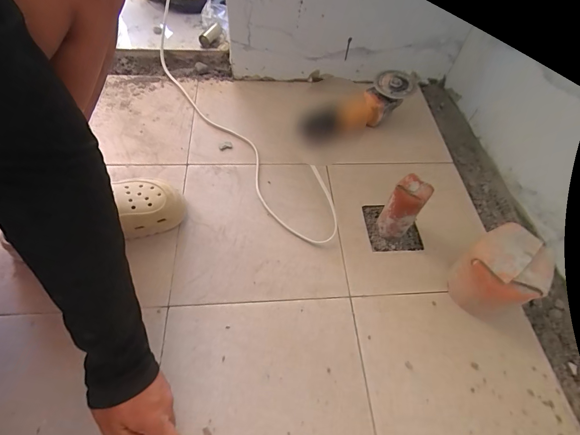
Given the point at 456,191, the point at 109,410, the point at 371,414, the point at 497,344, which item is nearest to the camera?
the point at 109,410

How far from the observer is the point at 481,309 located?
48.3 centimetres

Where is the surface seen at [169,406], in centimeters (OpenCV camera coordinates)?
(-14.4, 22.5, 36.6)

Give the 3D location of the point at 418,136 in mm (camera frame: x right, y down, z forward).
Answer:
(293, -184, 701)

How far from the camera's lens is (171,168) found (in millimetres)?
644

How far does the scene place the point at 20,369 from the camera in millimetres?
436

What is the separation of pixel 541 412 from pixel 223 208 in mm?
597

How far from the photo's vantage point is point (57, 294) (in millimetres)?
307

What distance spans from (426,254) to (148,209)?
50.5cm

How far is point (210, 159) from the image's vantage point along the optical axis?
2.134 feet

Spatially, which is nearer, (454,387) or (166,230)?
(454,387)

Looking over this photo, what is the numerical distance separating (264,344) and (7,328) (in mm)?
384

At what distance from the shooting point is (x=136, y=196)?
0.53 metres

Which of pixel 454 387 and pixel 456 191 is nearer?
pixel 454 387

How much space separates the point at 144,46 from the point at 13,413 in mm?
812

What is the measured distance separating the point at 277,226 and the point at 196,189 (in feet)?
0.60

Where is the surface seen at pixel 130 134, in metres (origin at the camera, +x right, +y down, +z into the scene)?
(-0.351, -0.181, 0.676)

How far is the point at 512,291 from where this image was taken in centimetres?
42.9

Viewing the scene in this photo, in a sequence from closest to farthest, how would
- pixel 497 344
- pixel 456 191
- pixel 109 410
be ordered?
pixel 109 410
pixel 497 344
pixel 456 191

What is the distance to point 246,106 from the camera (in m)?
0.75

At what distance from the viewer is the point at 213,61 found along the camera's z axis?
2.705ft

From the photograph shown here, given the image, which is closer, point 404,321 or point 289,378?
point 289,378

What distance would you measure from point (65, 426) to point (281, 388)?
282 mm
